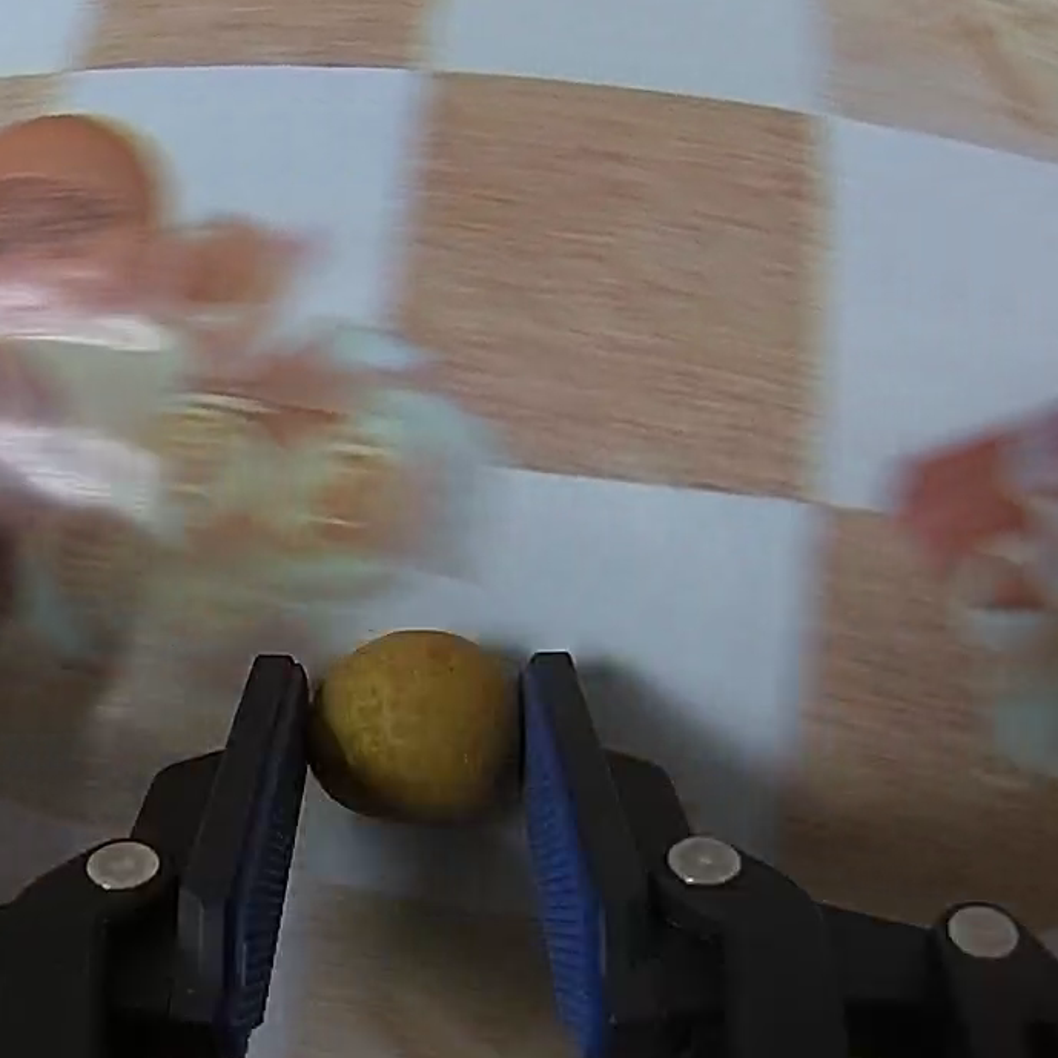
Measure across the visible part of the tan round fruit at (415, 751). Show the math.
Physical span ≈ 2.4 cm
Opposite edges: (415, 630), (415, 825)
Span in the image = 825 - 630 = 195 px
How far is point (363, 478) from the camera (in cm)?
13.6
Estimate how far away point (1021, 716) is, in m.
0.12
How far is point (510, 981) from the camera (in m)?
0.12
